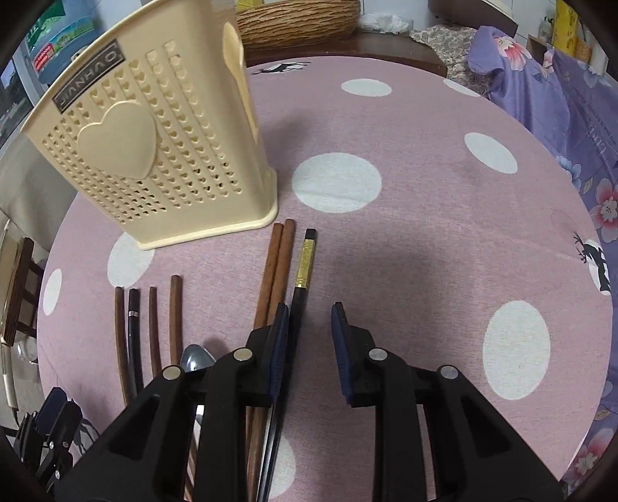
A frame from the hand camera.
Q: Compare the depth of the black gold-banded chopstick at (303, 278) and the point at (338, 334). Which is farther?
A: That's the black gold-banded chopstick at (303, 278).
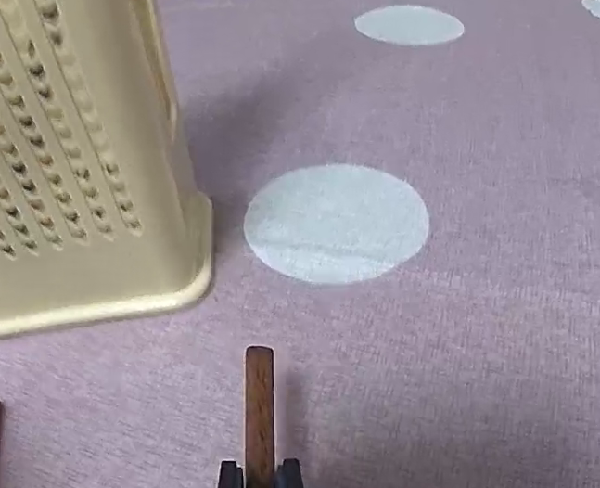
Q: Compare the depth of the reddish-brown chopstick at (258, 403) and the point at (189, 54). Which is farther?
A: That's the point at (189, 54).
